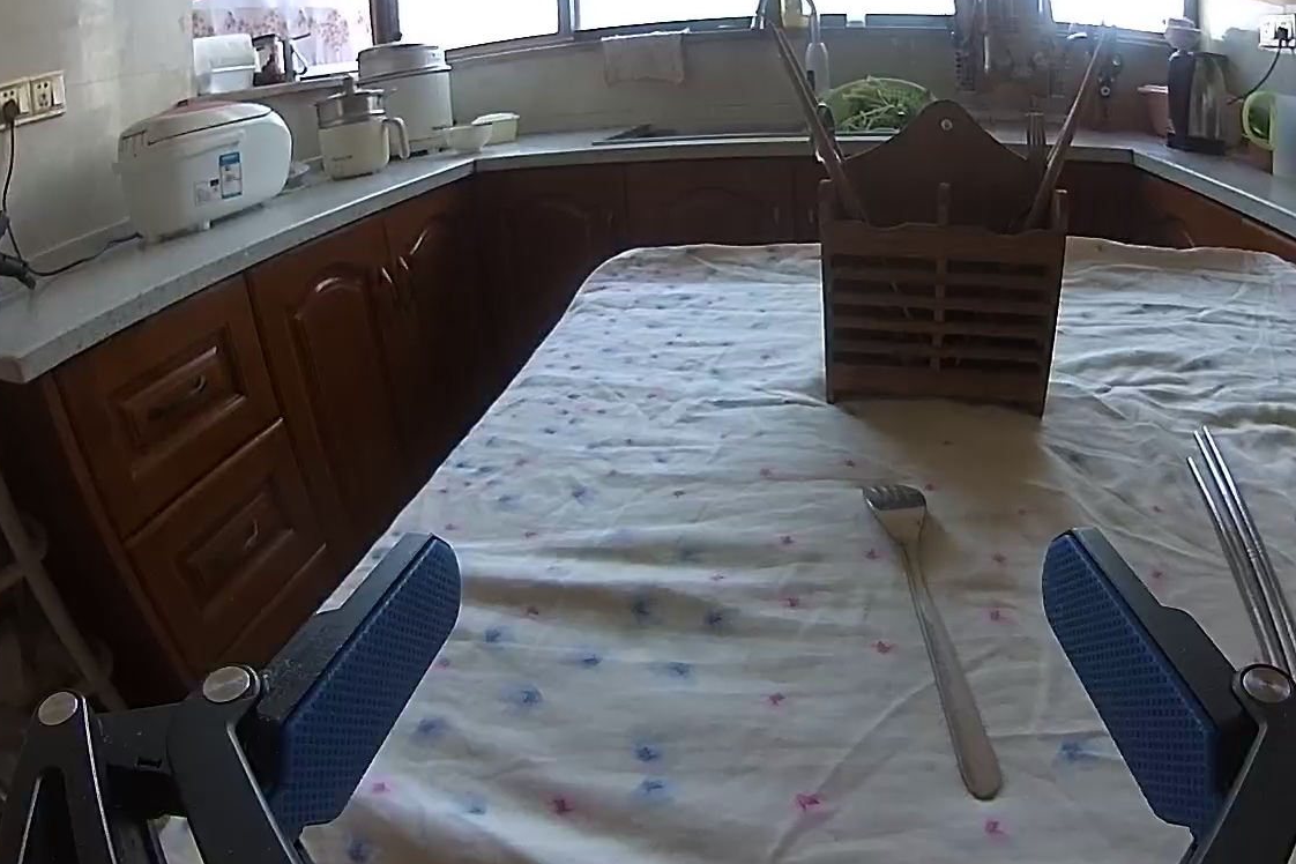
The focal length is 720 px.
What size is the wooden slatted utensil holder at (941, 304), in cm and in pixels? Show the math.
Real size ≈ 19.0 cm
Edge pixels: (931, 397), (949, 101)
Size in the image = sqrt((949 - 931)^2 + (397 - 101)^2) = 297 px
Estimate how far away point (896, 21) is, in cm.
180.7
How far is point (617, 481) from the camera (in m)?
0.371
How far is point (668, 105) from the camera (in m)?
1.917
